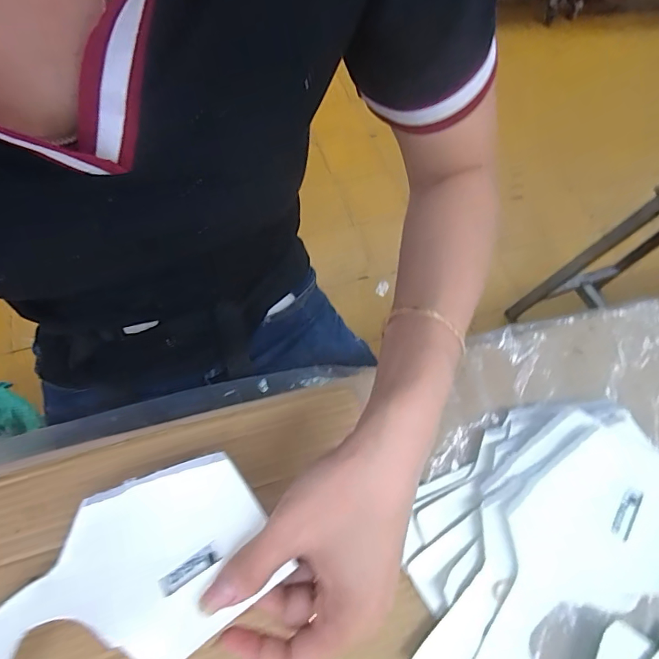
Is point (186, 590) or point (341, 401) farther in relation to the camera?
point (341, 401)

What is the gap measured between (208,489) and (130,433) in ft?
0.36

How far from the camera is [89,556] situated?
23.7cm

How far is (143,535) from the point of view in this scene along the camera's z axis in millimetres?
236

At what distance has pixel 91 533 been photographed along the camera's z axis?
242mm

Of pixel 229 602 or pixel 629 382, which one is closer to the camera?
pixel 229 602

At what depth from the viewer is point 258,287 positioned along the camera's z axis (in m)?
0.41

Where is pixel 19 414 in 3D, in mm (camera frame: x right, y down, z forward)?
(-483, 132, 668)

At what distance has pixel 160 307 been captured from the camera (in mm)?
342

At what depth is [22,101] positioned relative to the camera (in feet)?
0.59

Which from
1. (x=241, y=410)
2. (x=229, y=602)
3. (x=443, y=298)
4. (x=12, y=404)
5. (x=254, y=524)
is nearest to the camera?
(x=229, y=602)

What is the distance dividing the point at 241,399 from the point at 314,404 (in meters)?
0.06

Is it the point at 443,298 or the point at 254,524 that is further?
the point at 443,298

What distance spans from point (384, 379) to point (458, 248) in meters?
0.10

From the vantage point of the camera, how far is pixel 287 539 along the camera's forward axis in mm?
196

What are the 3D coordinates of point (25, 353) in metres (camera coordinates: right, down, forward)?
(-0.792, 0.062, 1.122)

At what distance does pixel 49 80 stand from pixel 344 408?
0.26m

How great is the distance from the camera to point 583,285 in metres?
1.21

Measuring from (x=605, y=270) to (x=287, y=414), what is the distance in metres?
1.22

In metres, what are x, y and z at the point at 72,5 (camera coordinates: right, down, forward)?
(-0.096, -0.120, 0.164)

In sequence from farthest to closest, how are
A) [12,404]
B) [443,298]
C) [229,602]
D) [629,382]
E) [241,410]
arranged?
1. [12,404]
2. [629,382]
3. [241,410]
4. [443,298]
5. [229,602]

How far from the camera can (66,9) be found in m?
0.16

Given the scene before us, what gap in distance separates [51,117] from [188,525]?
20.7cm
